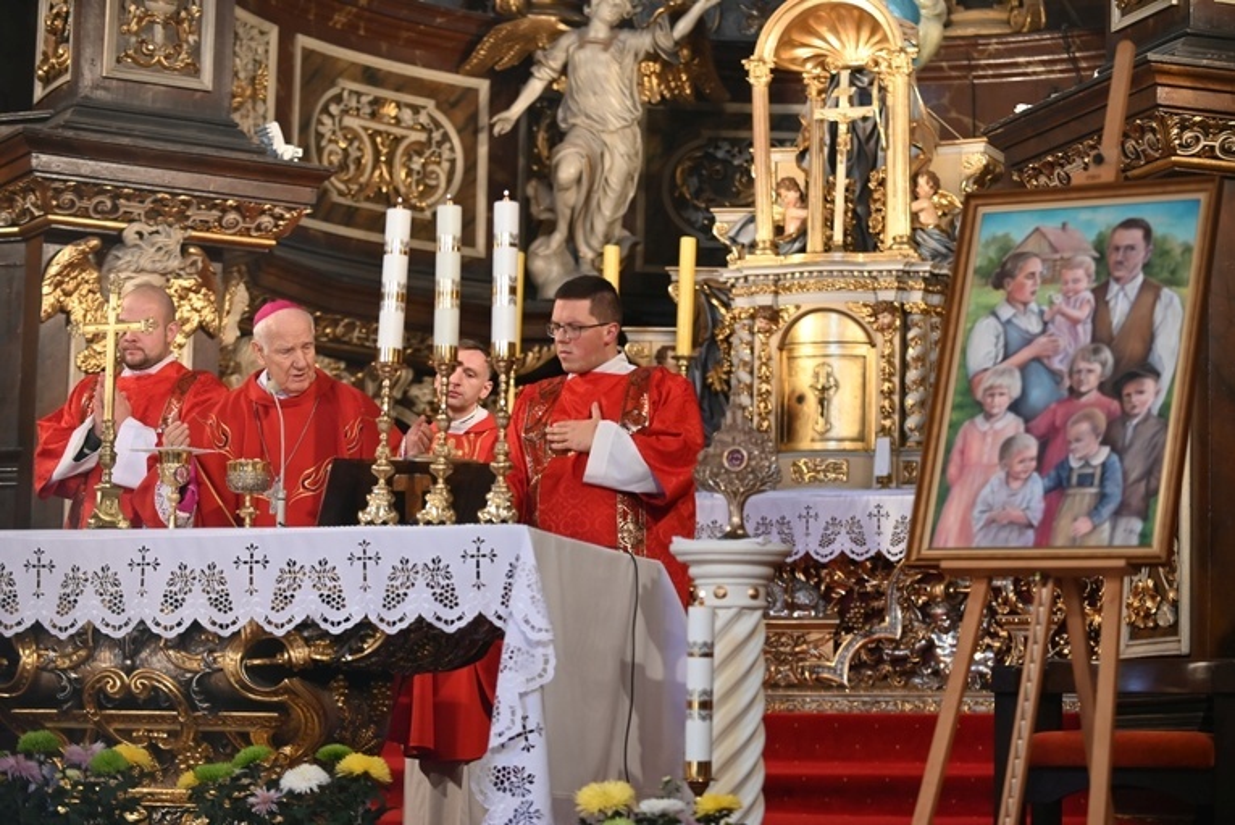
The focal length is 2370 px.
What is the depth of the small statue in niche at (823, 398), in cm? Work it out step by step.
Edges: (828, 362), (815, 433)
Real size ≈ 32.3 cm
Size in the image = √((828 - 815)² + (433 - 362)²) = 72 px
Depth = focal length · real size / size in the image = 2370 · 32.3 / 72 = 1063.2 cm
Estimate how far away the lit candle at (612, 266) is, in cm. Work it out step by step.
Edges: (615, 243), (615, 289)
Real size ≈ 20.5 cm
Size in the image = 289 - 243 = 46 px
Depth = focal length · real size / size in the image = 2370 · 20.5 / 46 = 1056.2 cm
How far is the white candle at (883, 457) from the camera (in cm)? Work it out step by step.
Edges: (882, 436), (882, 477)
Real size ≈ 18.1 cm
Size in the image = 477 - 436 = 41 px
Depth = focal length · real size / size in the image = 2370 · 18.1 / 41 = 1046.3 cm
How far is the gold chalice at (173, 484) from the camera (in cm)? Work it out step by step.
Edges: (165, 446), (177, 527)
Real size ≈ 22.7 cm
Size in the image = √((177 - 165)² + (527 - 446)²) = 82 px
Depth = focal length · real size / size in the image = 2370 · 22.7 / 82 = 656.1 cm
